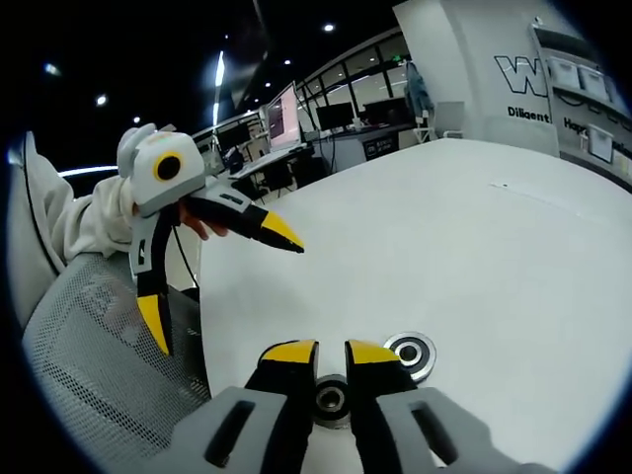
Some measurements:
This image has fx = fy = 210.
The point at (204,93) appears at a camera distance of 3.045m.
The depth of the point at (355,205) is 0.401m.
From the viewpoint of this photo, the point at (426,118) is 1.919m away.
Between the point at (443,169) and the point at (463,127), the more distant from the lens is the point at (463,127).
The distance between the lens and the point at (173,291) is 0.241m.
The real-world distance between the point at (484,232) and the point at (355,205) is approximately 0.243m.
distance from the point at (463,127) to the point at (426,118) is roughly 0.490m
